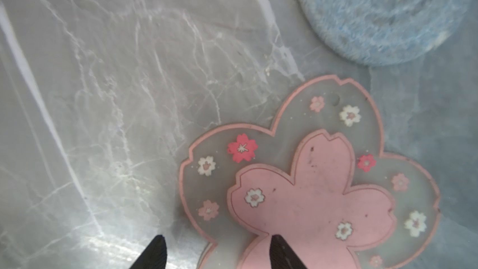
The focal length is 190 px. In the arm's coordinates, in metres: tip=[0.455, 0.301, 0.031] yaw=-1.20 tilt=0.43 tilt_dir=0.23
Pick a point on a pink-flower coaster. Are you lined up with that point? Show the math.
Pink-flower coaster: at (349, 199)
Where the gripper would land: (218, 231)
Gap right in the image ≈ 0.079 m
Gap up in the image ≈ 0.015 m
Image right, in the arm's axes = (cos(yaw), sin(yaw)) = (cos(-1.20), sin(-1.20)) = (0.362, -0.932)
Image up, in the arm's axes = (-sin(yaw), cos(yaw)) = (0.932, 0.362)
Move = gap right · image right + gap up · image up = 0.079 · (0.362, -0.932) + 0.015 · (0.932, 0.362) = (0.043, -0.068) m
Goal = tip + move = (0.455, 0.301) + (0.043, -0.068) = (0.498, 0.233) m
Length of the move = √(0.043² + (-0.068)²) = 0.080 m
Lined up (within 0.02 m)? 0.080 ≥ 0.02, so no
